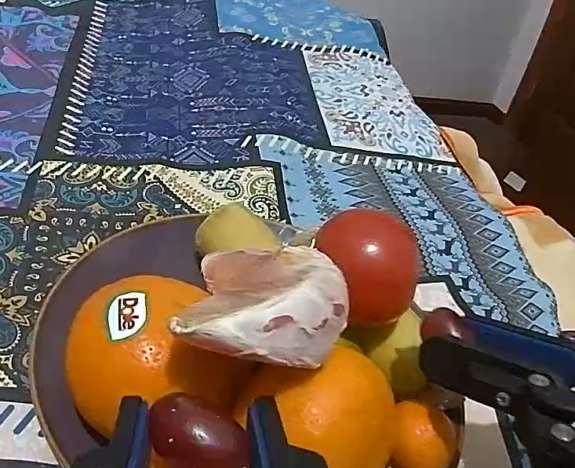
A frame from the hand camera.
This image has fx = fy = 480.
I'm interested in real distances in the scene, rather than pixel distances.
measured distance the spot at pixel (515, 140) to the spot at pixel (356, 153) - 198.1 cm
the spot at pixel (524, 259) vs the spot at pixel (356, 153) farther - The spot at pixel (356, 153)
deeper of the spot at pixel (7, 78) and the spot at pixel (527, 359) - The spot at pixel (7, 78)
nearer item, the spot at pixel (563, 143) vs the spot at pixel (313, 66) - The spot at pixel (313, 66)
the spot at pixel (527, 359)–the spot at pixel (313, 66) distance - 36.4 cm
